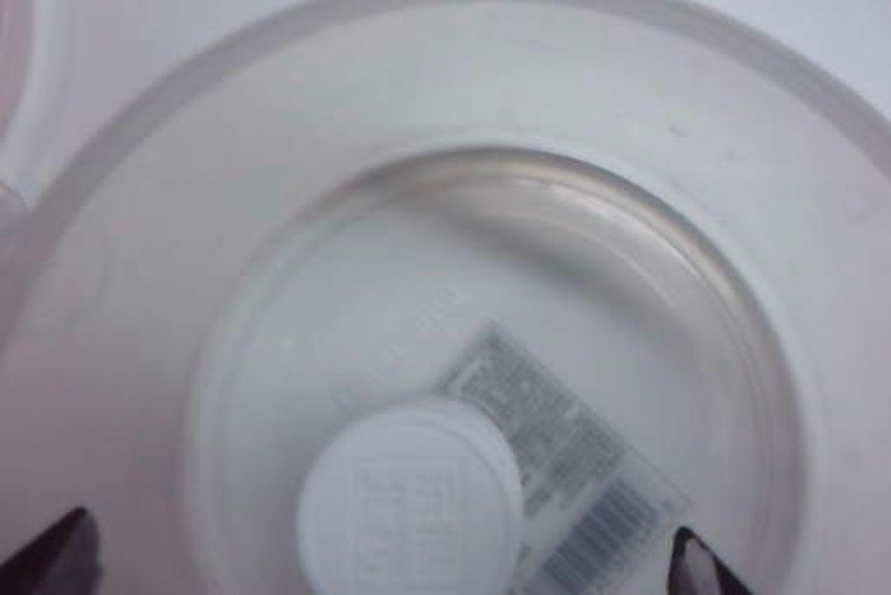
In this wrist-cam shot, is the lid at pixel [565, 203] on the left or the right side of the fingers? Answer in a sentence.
Relative to the gripper, the lid at pixel [565, 203] is on the right.
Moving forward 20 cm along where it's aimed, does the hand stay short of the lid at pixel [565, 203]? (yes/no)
No
